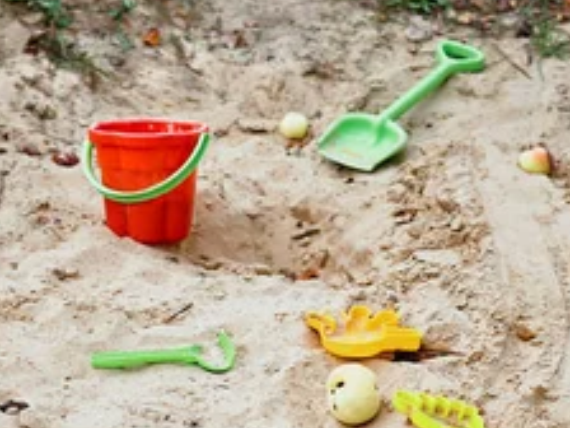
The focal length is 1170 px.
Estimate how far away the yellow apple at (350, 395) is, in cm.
304.1
